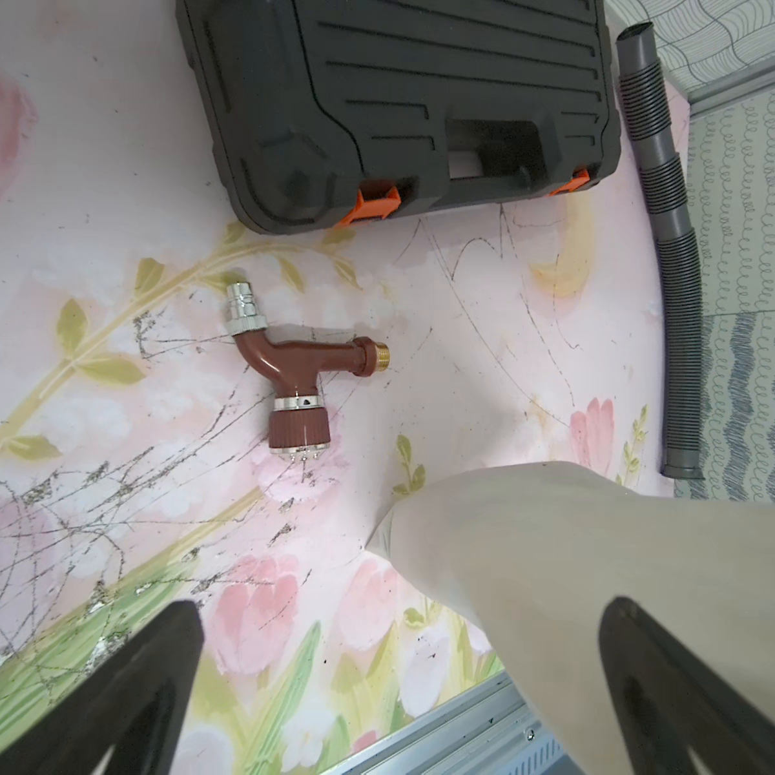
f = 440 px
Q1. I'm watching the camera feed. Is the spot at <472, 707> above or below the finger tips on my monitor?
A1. below

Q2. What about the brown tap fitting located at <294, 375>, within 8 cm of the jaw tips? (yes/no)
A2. no

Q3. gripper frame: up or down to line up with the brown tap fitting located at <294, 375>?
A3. down

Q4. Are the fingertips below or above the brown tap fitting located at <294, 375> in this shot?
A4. below

